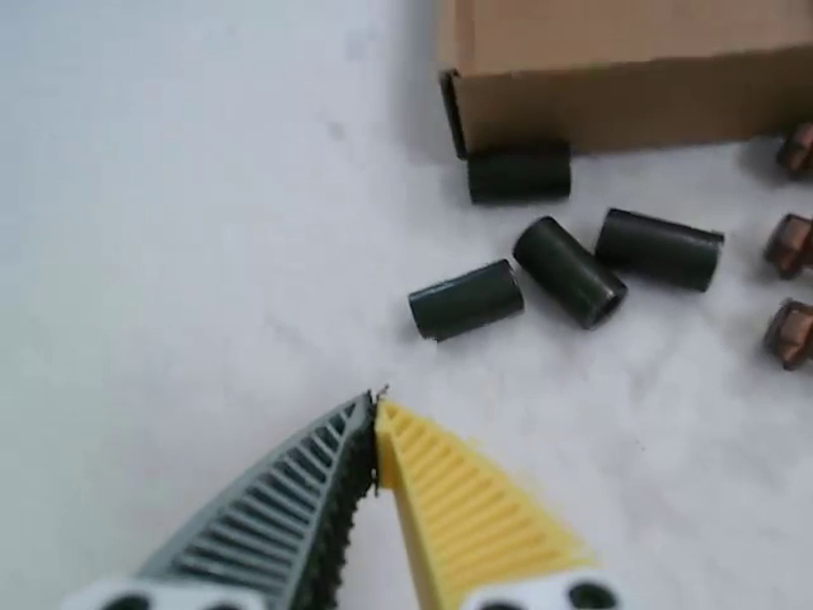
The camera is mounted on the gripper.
What's the biggest dimension of the sleeve at (x=466, y=300)?
0.03 metres
Is the sleeve at (x=466, y=300)'s width under 0.032 metres?
yes
